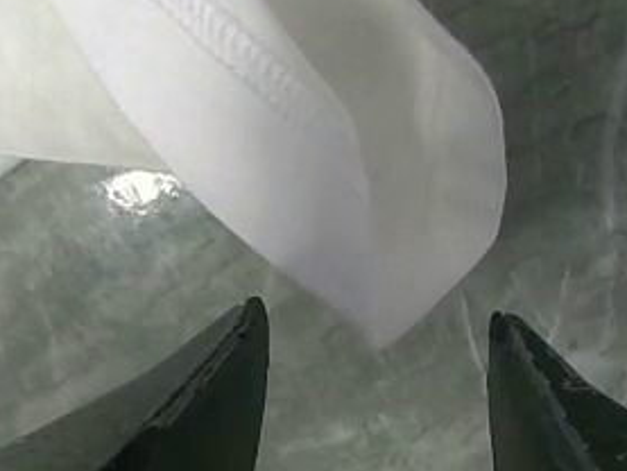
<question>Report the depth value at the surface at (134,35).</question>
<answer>137 millimetres</answer>
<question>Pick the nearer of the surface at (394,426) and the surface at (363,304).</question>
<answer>the surface at (363,304)</answer>
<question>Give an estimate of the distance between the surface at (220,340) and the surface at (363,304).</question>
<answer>33 millimetres</answer>
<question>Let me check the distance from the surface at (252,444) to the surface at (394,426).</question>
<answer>89 millimetres</answer>
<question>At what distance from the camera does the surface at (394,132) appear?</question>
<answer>147 millimetres</answer>
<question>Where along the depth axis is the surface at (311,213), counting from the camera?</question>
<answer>145 millimetres</answer>
